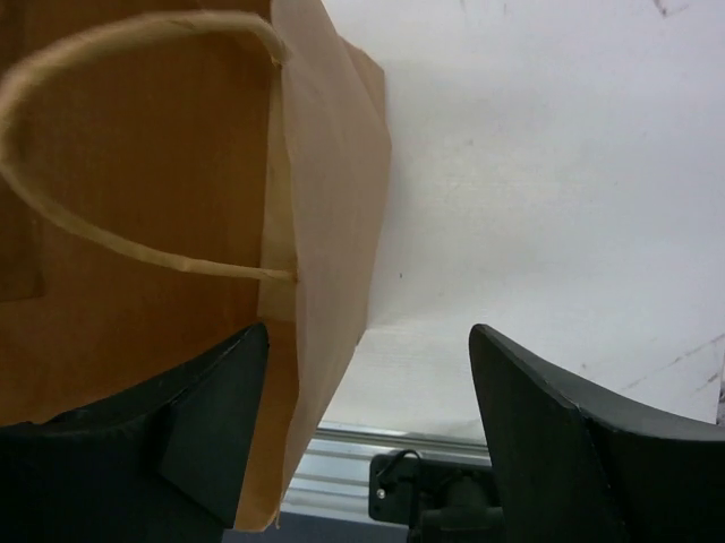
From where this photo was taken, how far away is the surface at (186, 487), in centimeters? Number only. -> 8.4
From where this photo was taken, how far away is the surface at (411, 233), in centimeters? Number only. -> 44.8
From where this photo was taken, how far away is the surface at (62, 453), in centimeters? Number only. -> 5.1
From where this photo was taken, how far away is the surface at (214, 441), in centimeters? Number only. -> 10.0
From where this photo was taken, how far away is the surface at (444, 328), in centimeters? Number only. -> 45.5
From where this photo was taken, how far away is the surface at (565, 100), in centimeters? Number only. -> 41.2
